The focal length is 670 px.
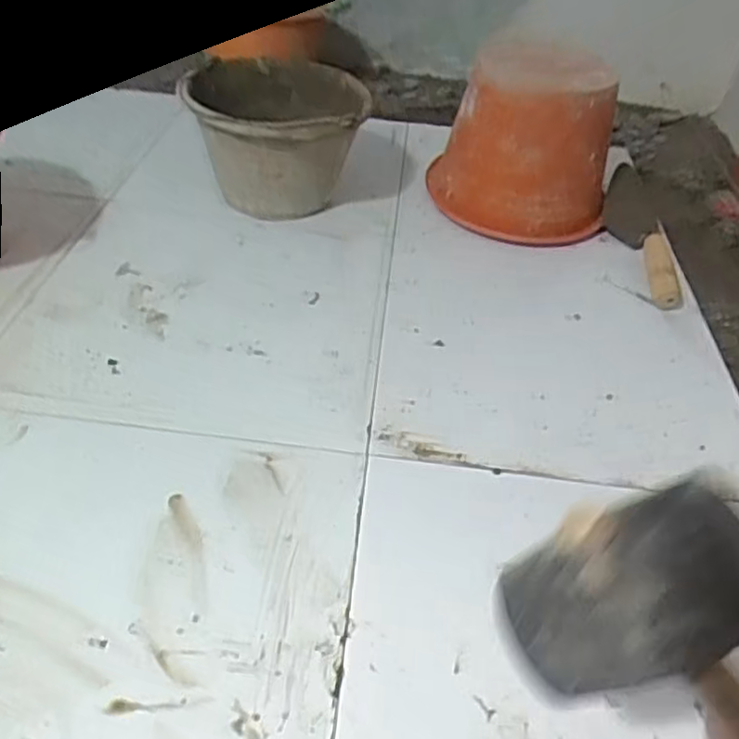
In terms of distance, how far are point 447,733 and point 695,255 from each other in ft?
2.993

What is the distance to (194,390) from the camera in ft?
2.237

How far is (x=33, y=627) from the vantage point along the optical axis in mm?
488

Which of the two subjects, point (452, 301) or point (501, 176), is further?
point (501, 176)

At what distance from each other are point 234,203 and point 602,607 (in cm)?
79.4

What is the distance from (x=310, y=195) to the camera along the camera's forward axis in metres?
0.948

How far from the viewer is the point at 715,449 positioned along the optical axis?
681mm

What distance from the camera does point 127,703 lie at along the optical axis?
0.454 m

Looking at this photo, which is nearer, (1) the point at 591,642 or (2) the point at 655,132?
(1) the point at 591,642

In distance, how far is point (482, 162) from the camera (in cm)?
92.7

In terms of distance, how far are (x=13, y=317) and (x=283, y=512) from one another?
0.411 m

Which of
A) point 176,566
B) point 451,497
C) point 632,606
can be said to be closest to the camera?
point 632,606

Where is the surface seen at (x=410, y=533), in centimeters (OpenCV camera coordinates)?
(3.6, 14.5, 58.8)

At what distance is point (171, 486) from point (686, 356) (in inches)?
23.88

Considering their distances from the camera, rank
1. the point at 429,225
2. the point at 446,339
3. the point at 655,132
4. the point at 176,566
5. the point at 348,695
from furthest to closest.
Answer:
the point at 655,132 > the point at 429,225 > the point at 446,339 > the point at 176,566 > the point at 348,695

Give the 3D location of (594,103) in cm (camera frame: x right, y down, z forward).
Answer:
(31.4, -37.1, 92.9)

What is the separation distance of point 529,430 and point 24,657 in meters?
0.480

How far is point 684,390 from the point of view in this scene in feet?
2.460

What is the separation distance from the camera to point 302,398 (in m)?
0.694

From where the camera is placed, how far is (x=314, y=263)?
0.866 m

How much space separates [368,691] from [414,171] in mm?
823

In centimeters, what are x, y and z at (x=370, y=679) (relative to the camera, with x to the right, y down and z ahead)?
(0.1, 22.3, 48.1)

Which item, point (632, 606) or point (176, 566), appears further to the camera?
point (176, 566)
